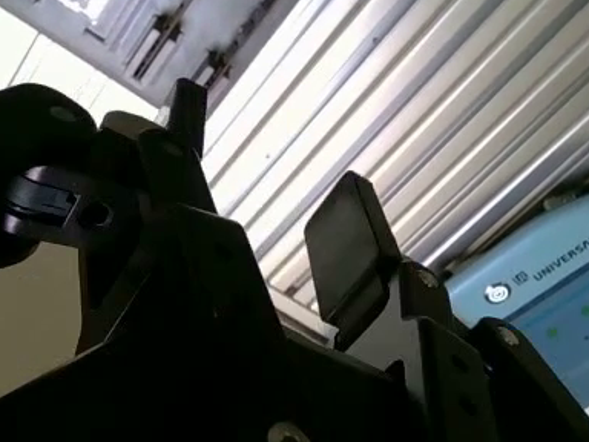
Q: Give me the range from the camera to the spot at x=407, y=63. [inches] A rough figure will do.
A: ~14 inches
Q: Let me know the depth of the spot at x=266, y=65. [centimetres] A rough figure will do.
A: ~36 centimetres
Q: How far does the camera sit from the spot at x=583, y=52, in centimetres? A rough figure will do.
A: ~37 centimetres
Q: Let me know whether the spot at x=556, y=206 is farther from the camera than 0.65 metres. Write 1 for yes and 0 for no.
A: 0
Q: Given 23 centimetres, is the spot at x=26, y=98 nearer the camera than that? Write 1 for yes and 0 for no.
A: 1
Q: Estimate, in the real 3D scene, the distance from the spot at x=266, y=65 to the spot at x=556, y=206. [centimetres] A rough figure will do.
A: ~20 centimetres
